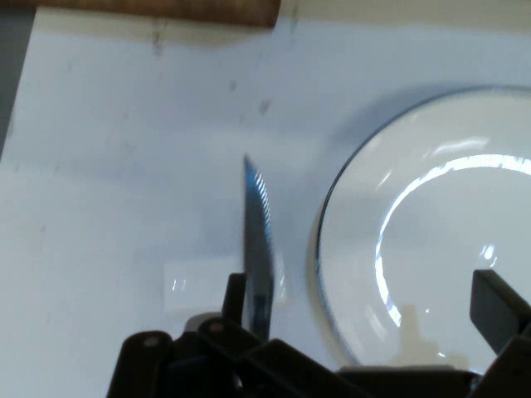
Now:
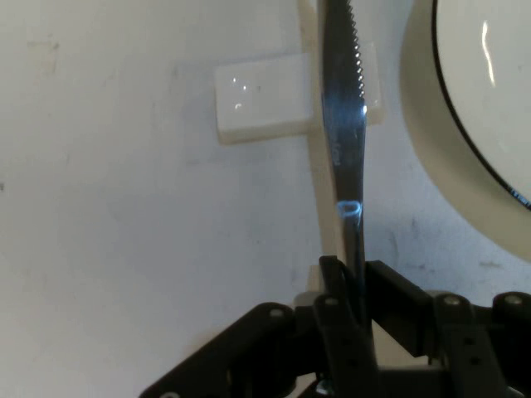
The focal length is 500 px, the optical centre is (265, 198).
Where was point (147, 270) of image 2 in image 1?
out of view
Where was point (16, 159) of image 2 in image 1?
[2, 333]
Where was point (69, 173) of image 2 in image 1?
[44, 347]
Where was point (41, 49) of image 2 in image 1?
[27, 240]
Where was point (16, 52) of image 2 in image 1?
[6, 241]
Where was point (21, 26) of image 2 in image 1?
[12, 219]
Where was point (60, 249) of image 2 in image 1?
out of view
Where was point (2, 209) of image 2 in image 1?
out of view
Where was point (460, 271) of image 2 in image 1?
out of view
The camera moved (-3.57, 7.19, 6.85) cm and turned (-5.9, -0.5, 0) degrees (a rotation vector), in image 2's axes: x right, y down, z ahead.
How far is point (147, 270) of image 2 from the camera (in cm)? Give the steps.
Match in image 1: out of view, so can't triangulate
Estimated depth ≈ 23.7 cm
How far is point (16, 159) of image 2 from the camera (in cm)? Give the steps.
Match in image 1: (2, 333)
Lens distortion: small
Corrected for the turn = (2, 333) rotated by (5.9, 0.5, 0) degrees = (13, 279)
Shift in y = 279 − 159 = 120 px
Pixels from centre = 279 − 198 = 81 px
Depth = (focal length × move down − pixels from centre × move ahead) ÷ shift = (500 × 7.19 − 81 × 6.85) ÷ 120 = (3595 − 554.85) ÷ 120 = 3040.15 ÷ 120 = 25.3 cm
